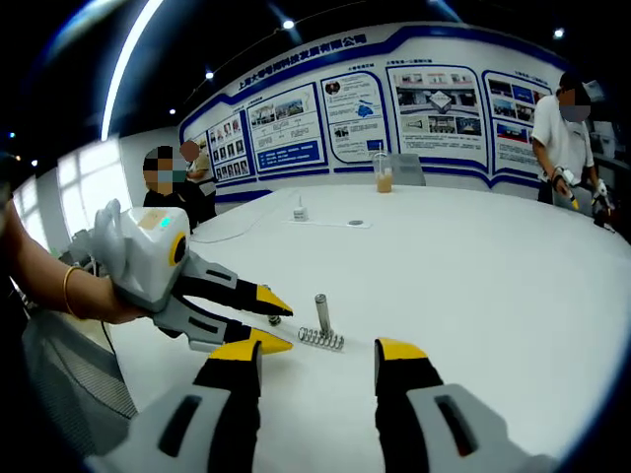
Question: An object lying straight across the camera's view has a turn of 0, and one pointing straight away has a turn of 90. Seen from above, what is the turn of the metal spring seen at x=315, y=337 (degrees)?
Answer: 23°

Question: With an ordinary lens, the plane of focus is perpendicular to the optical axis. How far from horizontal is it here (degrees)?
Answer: 68°

